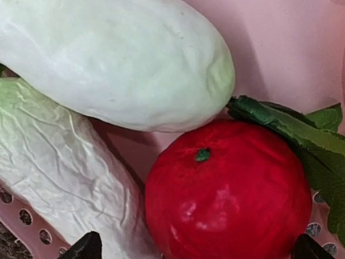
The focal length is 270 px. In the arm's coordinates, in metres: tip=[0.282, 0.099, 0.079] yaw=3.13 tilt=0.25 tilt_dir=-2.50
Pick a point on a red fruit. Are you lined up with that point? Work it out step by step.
Red fruit: pixel (228, 199)
Going straight down, the gripper lands at: (197, 250)
Error right in the image ≈ 0.011 m
Error up in the image ≈ 0.022 m
Image right, in the arm's axes = (cos(yaw), sin(yaw)) = (cos(3.13), sin(3.13)) = (-1.000, 0.012)
Image up, in the arm's axes = (-sin(yaw), cos(yaw)) = (-0.012, -1.000)
Move = error right × image right + error up × image up = 0.011 × (-1.000, 0.012) + 0.022 × (-0.012, -1.000) = (-0.011, -0.022) m
New position = tip + move = (0.282, 0.099) + (-0.011, -0.022) = (0.271, 0.077) m
Distance to move = √((-0.011)² + (-0.022)²) = 0.025 m
Lined up (within 0.02 m)? 0.025 ≥ 0.02, so no
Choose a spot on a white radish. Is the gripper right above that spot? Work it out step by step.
White radish: pixel (92, 31)
Going straight down, the gripper lands at: (197, 250)
Error right in the image ≈ -0.030 m
Error up in the image ≈ 0.079 m
Image right, in the arm's axes = (cos(yaw), sin(yaw)) = (cos(3.13), sin(3.13)) = (-1.000, 0.012)
Image up, in the arm's axes = (-sin(yaw), cos(yaw)) = (-0.012, -1.000)
Move = error right × image right + error up × image up = -0.030 × (-1.000, 0.012) + 0.079 × (-0.012, -1.000) = (0.029, -0.079) m
New position = tip + move = (0.282, 0.099) + (0.029, -0.079) = (0.311, 0.020) m
Distance to move = √(0.029² + (-0.079)²) = 0.084 m
Lined up (within 0.02 m)? 0.084 ≥ 0.02, so no
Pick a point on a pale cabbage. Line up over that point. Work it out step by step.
Pale cabbage: pixel (52, 159)
Going straight down, the gripper lands at: (197, 250)
Error right in the image ≈ -0.052 m
Error up in the image ≈ 0.032 m
Image right, in the arm's axes = (cos(yaw), sin(yaw)) = (cos(3.13), sin(3.13)) = (-1.000, 0.012)
Image up, in the arm's axes = (-sin(yaw), cos(yaw)) = (-0.012, -1.000)
Move = error right × image right + error up × image up = -0.052 × (-1.000, 0.012) + 0.032 × (-0.012, -1.000) = (0.052, -0.033) m
New position = tip + move = (0.282, 0.099) + (0.052, -0.033) = (0.334, 0.066) m
Distance to move = √(0.052² + (-0.033)²) = 0.062 m
Lined up before moving (within 0.02 m)? 0.062 ≥ 0.02, so no
